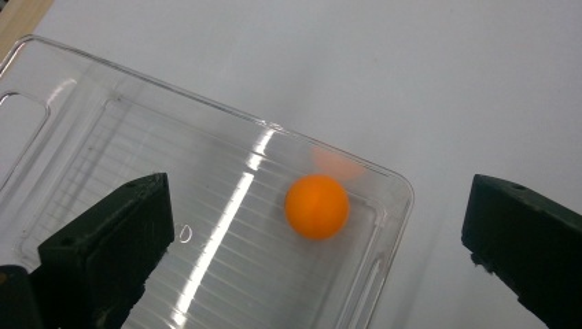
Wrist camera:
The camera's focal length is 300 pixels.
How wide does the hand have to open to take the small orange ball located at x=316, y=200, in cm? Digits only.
3.8
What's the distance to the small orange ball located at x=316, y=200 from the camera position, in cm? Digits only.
17.3
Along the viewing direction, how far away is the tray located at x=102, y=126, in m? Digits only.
0.260
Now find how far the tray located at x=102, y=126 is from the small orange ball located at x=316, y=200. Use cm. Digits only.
20.8
